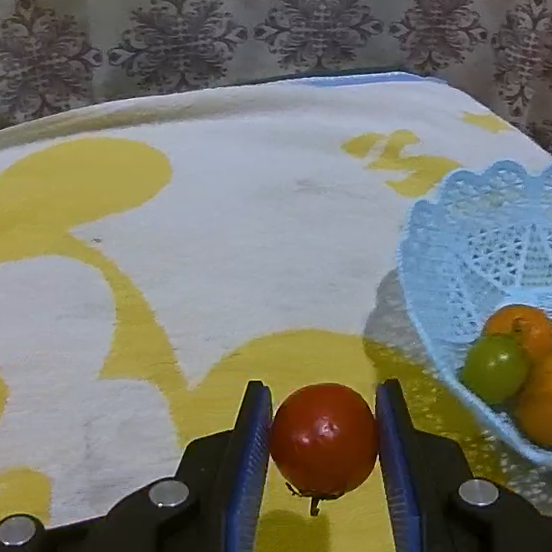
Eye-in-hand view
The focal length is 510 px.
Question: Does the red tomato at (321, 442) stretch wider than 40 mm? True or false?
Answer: false

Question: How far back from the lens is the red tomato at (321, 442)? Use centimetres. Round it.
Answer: approximately 11 cm

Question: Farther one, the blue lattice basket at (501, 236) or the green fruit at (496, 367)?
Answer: the blue lattice basket

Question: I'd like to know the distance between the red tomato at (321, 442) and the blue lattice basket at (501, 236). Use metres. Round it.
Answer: approximately 0.22 m

